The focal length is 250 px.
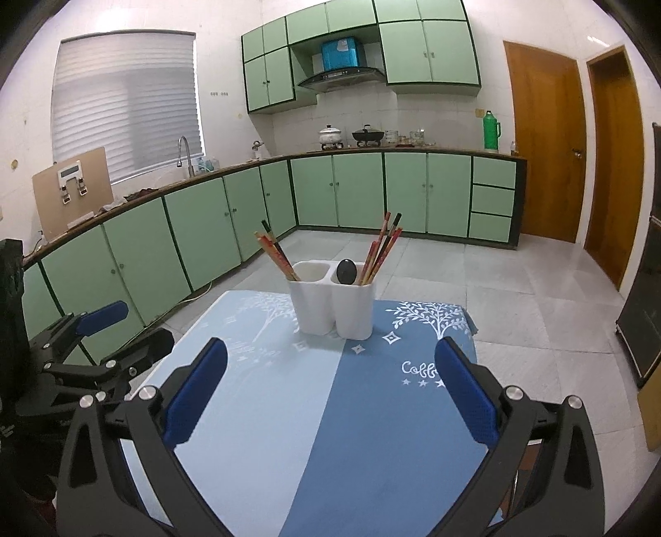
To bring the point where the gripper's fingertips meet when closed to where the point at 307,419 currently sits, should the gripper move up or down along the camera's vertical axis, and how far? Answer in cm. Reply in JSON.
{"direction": "down", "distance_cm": 17.2}

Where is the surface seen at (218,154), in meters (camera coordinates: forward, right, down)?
(2.103, -1.103, -1.124)

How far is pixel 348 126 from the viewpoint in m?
2.37

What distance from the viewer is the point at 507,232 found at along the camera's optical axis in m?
1.69

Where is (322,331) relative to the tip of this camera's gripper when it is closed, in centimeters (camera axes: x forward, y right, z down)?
(33.1, -1.9, 7.7)

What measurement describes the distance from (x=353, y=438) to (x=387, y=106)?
2641mm

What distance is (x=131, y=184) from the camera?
1.39 m

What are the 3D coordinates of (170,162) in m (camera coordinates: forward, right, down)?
(1.671, -1.359, -0.899)

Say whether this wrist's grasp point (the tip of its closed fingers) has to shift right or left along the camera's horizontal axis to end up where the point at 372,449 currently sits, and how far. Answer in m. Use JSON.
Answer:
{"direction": "right", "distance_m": 0.049}

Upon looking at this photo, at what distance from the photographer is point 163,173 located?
1.62 metres

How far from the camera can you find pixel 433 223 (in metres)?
1.98

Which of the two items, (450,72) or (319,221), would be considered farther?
(319,221)

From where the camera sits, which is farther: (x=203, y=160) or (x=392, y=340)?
(x=203, y=160)

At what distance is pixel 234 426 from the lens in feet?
0.97

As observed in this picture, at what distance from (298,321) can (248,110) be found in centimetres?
271.0

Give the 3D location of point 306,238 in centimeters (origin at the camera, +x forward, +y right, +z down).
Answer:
(236.1, -23.9, -29.8)

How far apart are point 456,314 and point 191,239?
5.140 feet

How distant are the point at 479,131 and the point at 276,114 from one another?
7.482 feet

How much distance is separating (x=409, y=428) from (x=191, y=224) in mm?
1632

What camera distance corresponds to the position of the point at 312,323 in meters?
0.45

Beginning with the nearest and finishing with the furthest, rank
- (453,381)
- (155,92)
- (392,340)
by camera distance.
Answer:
(453,381)
(392,340)
(155,92)

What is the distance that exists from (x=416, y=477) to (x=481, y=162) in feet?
6.55

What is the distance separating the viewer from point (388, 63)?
4.976 feet

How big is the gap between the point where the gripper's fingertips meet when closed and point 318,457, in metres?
0.24

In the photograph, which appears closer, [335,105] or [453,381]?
[453,381]

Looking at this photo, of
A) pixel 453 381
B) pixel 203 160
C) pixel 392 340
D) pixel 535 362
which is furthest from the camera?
pixel 203 160

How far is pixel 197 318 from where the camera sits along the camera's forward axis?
1.38 meters
